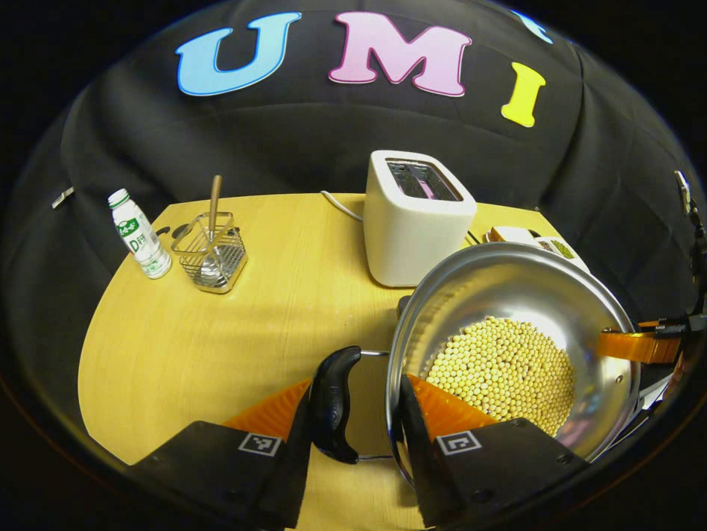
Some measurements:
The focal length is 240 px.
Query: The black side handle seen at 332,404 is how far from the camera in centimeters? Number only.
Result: 10.1
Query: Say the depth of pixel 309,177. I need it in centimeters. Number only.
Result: 64.3
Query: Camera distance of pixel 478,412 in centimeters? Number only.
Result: 7.7
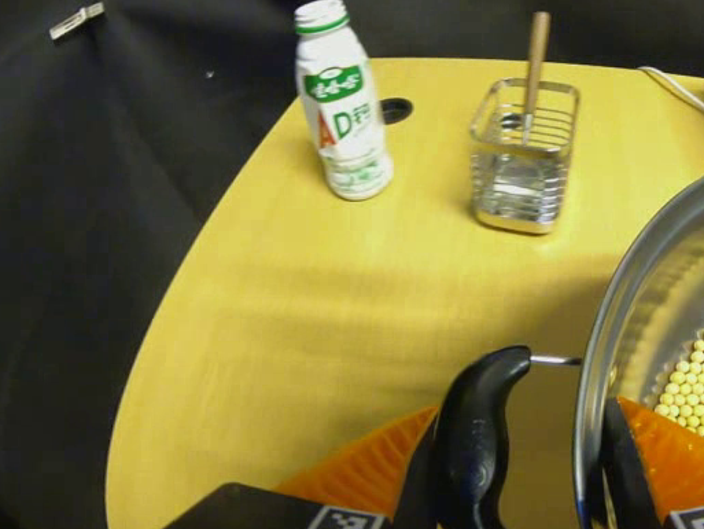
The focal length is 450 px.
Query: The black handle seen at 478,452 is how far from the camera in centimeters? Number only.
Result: 11.1
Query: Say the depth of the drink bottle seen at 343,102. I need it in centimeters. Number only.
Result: 32.1
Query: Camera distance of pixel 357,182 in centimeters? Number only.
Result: 38.9
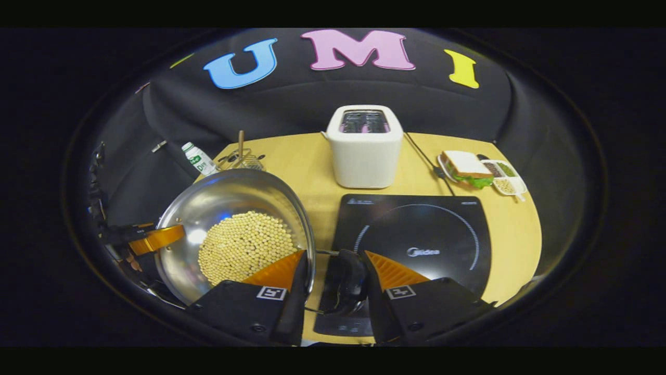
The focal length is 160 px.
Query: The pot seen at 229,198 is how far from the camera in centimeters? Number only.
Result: 20.7
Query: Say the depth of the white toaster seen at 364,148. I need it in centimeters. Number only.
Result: 21.8
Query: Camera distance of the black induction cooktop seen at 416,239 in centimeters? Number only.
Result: 20.3
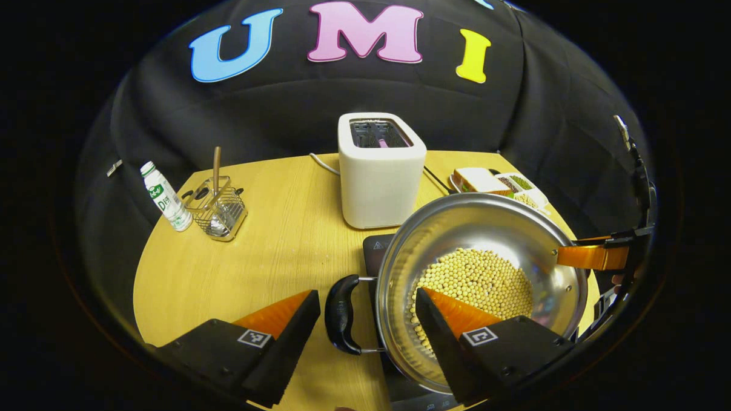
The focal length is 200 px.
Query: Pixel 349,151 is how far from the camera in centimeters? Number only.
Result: 24.0
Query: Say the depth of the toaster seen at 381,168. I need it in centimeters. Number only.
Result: 24.6
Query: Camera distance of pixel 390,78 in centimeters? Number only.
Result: 48.7
